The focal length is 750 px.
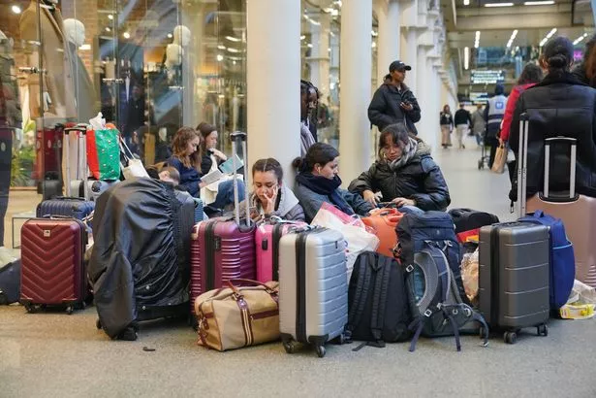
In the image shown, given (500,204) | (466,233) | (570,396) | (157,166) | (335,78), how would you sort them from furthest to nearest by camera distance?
1. (335,78)
2. (500,204)
3. (157,166)
4. (466,233)
5. (570,396)

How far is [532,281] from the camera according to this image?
4.46 meters

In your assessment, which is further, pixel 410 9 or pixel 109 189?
pixel 410 9

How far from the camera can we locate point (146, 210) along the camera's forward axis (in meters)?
4.57

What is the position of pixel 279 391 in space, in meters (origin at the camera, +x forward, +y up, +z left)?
(3.62, -0.92, 0.09)

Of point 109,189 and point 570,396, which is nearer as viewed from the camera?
point 570,396

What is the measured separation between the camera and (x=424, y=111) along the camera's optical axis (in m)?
25.2

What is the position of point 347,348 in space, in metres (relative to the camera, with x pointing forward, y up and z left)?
(4.30, -0.85, -0.28)

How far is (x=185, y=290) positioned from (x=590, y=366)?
2450 millimetres

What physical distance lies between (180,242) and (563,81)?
3.02 m

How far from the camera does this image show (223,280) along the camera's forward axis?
15.0ft

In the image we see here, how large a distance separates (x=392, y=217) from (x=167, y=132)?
702 cm

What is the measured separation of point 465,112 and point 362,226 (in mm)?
30478

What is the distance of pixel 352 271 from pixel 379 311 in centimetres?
29

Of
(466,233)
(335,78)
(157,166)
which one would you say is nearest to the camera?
(466,233)

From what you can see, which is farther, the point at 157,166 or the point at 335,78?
the point at 335,78

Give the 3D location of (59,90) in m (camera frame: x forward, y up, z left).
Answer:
(9.33, 1.34, 2.95)

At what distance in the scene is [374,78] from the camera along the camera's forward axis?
18781mm

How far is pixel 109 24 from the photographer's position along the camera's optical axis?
10.5 meters

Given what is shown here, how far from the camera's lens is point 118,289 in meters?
4.47

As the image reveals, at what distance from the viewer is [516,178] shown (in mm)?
5938

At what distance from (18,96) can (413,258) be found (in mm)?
5541

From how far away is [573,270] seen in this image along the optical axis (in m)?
4.84
